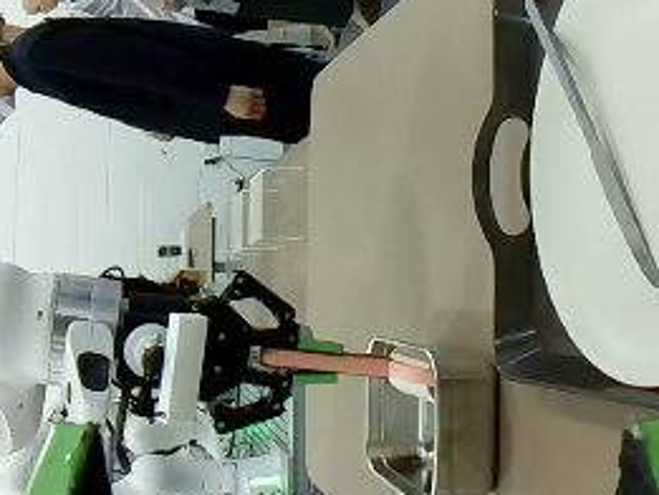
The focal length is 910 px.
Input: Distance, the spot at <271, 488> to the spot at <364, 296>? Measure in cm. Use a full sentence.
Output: The straight-line distance between the spot at <271, 488> and the spot at <364, 296> is 138.2 centimeters.
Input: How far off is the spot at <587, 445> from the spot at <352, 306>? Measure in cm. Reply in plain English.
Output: Straight-line distance, the spot at <352, 306> to the spot at <587, 445>: 56.3 centimeters.
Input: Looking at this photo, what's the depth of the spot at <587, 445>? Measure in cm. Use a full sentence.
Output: The spot at <587, 445> sits 56.8 centimeters from the camera.
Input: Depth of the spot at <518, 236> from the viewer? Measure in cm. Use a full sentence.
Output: The estimated depth of the spot at <518, 236> from the camera is 64.0 centimeters.
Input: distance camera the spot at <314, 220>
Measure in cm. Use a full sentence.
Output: The camera sees the spot at <314, 220> at a depth of 132.3 centimeters.
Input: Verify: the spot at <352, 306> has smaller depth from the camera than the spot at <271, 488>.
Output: yep
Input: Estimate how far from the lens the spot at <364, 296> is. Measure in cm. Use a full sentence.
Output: From the viewpoint of this photo, the spot at <364, 296> is 106.4 centimeters away.
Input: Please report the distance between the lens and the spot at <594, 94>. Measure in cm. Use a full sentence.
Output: The camera sees the spot at <594, 94> at a depth of 53.8 centimeters.
